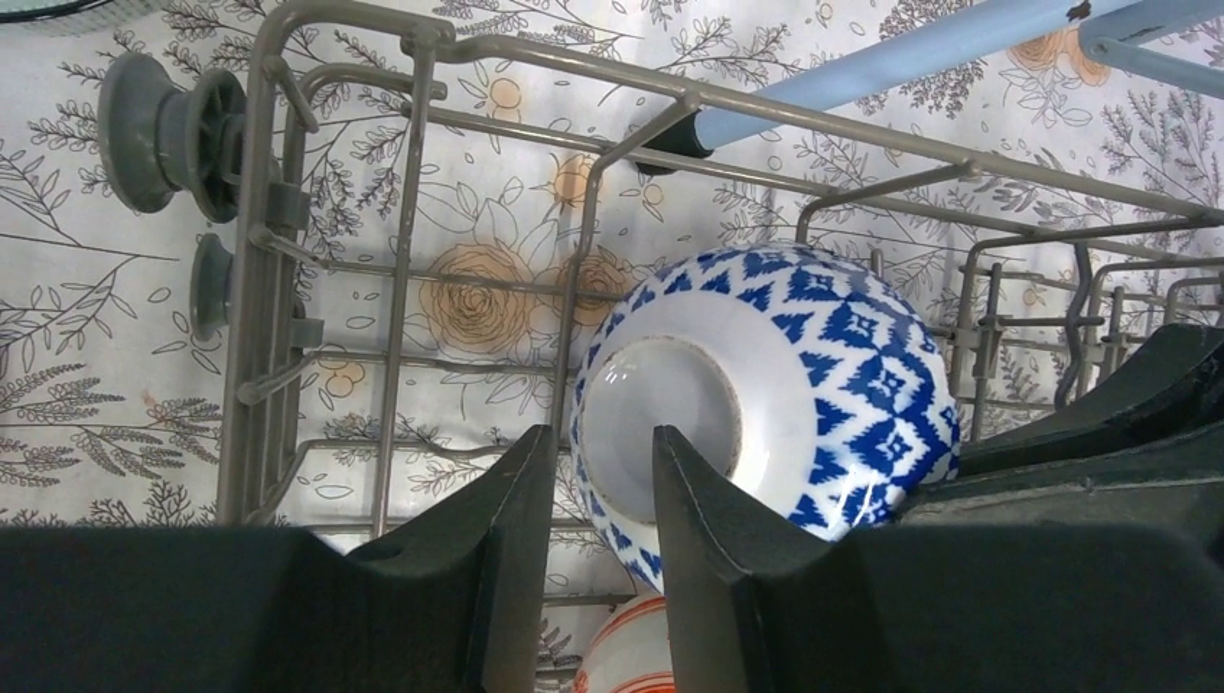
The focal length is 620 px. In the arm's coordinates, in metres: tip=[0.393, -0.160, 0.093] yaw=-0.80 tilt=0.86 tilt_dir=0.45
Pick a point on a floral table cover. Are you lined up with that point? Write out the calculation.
Floral table cover: pixel (108, 368)
Where the gripper would land, going straight down: (594, 424)
Offset right in the image ≈ -0.128 m
Offset up in the image ≈ 0.012 m
Image right, in the arm's axes = (cos(yaw), sin(yaw)) = (cos(-0.80), sin(-0.80)) = (0.697, -0.717)
Image up, in the arm's axes = (-sin(yaw), cos(yaw)) = (0.717, 0.697)
Move = offset right × image right + offset up × image up = -0.128 × (0.697, -0.717) + 0.012 × (0.717, 0.697) = (-0.081, 0.100) m
Goal = tip + move = (0.393, -0.160) + (-0.081, 0.100) = (0.312, -0.060) m
Distance to move = √((-0.081)² + 0.100²) = 0.129 m
Lined up (within 0.02 m)? 0.129 ≥ 0.02, so no
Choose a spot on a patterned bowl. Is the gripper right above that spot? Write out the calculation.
Patterned bowl: pixel (762, 350)
Where the gripper would land, going straight down: (594, 424)
Offset right in the image ≈ 0.036 m
Offset up in the image ≈ 0.020 m
Image right, in the arm's axes = (cos(yaw), sin(yaw)) = (cos(-0.80), sin(-0.80)) = (0.697, -0.717)
Image up, in the arm's axes = (-sin(yaw), cos(yaw)) = (0.717, 0.697)
Move = offset right × image right + offset up × image up = 0.036 × (0.697, -0.717) + 0.020 × (0.717, 0.697) = (0.039, -0.012) m
Goal = tip + move = (0.393, -0.160) + (0.039, -0.012) = (0.432, -0.172) m
Distance to move = √(0.039² + (-0.012)²) = 0.041 m
Lined up (within 0.02 m)? 0.041 ≥ 0.02, so no
